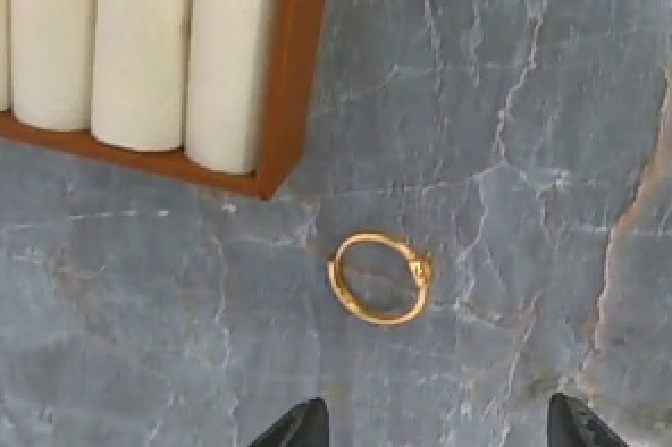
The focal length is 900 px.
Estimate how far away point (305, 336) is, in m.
0.194
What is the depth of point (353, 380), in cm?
19.8
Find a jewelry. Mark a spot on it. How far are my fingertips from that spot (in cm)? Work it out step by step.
Where the fingertips would meet: at (436, 421), depth ≈ 14.9 cm
Jewelry: at (421, 266), depth ≈ 17.7 cm
Ahead = object depth − fingertip depth = 17.7 − 14.9 = 2.8 cm
Right of the fingertips ≈ -0.3 cm
Down from the fingertips ≈ -2.7 cm
Distance = √(ahead² + right² + down²) = √(2.8² + (-0.3)² + (-2.7)²) = 3.9 cm
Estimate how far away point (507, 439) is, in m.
0.202
